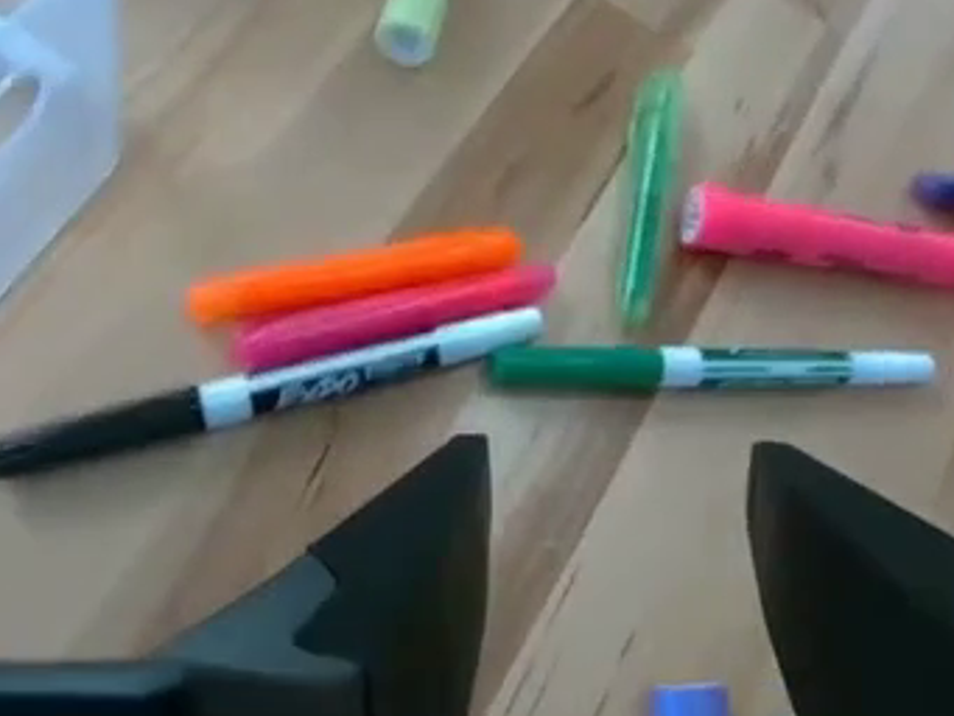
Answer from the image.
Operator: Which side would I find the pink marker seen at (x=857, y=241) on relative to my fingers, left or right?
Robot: right
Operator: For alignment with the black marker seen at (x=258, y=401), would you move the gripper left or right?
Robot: left
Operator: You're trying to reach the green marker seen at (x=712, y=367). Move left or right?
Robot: right
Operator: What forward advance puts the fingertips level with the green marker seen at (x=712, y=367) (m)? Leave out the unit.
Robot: 0.140
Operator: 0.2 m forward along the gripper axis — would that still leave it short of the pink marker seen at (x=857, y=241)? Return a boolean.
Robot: false
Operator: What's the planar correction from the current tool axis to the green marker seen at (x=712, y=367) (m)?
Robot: 0.033 to the right, then 0.041 down
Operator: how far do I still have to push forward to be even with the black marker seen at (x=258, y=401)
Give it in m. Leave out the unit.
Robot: 0.104
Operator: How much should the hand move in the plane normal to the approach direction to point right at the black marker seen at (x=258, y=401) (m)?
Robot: 0.083 to the left, then 0.036 down
